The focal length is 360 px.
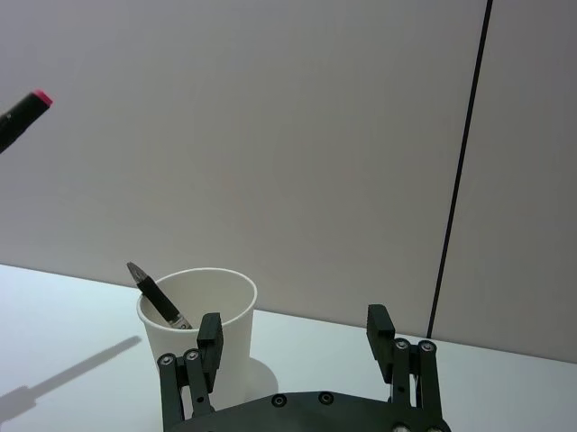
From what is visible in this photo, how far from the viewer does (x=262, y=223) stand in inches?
15.75

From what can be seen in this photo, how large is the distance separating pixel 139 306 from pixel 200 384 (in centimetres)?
14.6

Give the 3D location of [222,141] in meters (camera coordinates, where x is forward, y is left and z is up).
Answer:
(0.377, 0.068, 0.079)

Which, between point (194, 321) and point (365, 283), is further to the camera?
point (365, 283)

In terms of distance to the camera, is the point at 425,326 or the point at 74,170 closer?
the point at 425,326

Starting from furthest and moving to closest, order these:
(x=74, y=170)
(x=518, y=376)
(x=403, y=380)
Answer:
(x=74, y=170), (x=518, y=376), (x=403, y=380)

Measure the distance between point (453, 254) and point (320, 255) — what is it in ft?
0.448

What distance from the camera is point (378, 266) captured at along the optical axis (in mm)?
382

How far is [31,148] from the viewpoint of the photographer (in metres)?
0.443

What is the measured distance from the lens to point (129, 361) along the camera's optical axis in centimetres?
36.8

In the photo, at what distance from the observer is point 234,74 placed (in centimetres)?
34.8

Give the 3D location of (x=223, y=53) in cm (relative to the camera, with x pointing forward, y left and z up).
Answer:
(34.4, 6.1, 15.9)

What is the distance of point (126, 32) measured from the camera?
1.182 feet

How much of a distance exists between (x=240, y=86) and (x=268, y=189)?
0.108 m

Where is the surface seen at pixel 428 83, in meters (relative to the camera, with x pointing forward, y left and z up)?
(0.308, -0.124, 0.116)

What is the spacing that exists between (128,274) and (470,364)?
42.3 centimetres

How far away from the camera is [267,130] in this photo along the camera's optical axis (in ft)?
1.182

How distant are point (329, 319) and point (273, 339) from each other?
2.84 inches

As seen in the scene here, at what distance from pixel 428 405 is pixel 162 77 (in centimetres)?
37.2

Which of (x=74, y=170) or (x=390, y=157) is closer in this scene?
(x=390, y=157)

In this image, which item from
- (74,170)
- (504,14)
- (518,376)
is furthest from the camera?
(74,170)

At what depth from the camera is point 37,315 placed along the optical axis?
1.409ft

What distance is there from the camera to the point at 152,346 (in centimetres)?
23.5
